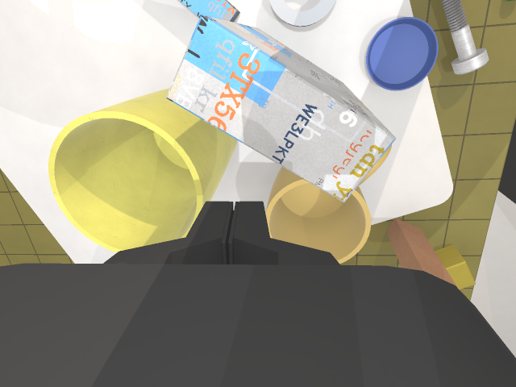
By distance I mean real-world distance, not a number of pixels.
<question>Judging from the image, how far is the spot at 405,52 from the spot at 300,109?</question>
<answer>18.8 cm</answer>
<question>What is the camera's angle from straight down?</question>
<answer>26 degrees</answer>
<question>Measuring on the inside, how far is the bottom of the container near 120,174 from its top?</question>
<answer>13.2 cm</answer>
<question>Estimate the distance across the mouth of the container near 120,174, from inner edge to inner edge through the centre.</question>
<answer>8.4 cm</answer>
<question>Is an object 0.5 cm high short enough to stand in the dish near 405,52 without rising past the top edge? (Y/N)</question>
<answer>Y</answer>
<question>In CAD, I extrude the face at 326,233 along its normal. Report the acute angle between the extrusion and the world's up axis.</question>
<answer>87 degrees</answer>
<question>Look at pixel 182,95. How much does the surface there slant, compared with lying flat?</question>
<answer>0 degrees</answer>
